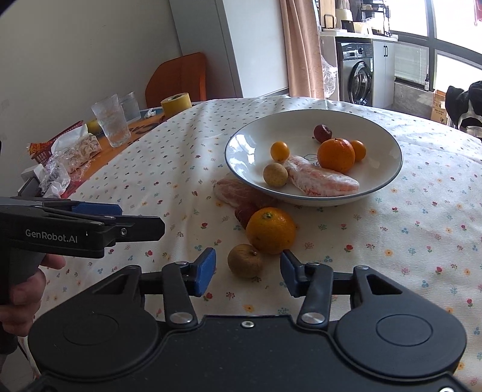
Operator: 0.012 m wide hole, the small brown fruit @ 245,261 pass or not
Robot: No
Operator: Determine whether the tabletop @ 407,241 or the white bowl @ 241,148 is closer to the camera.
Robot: The tabletop
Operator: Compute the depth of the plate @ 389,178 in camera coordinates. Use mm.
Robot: About 174 mm
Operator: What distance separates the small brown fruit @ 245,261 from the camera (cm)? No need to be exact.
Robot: About 16 cm
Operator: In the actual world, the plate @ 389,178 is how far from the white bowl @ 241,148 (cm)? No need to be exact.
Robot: About 17 cm
